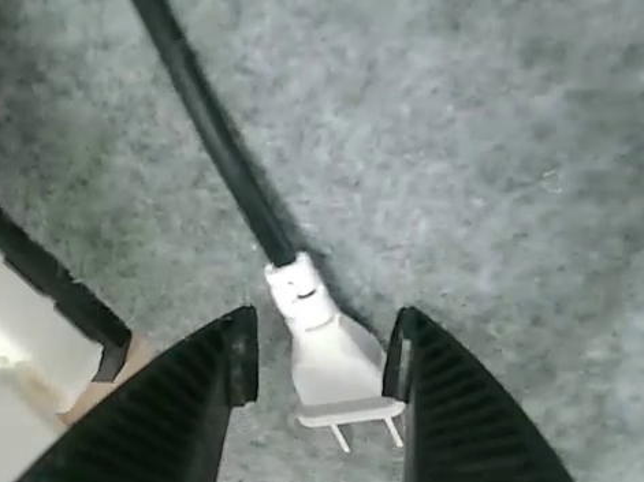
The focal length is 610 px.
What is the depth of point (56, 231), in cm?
13.4
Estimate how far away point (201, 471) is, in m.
0.094
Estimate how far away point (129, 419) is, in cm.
9.4
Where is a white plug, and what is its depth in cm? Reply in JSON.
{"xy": [338, 359], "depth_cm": 12.8}
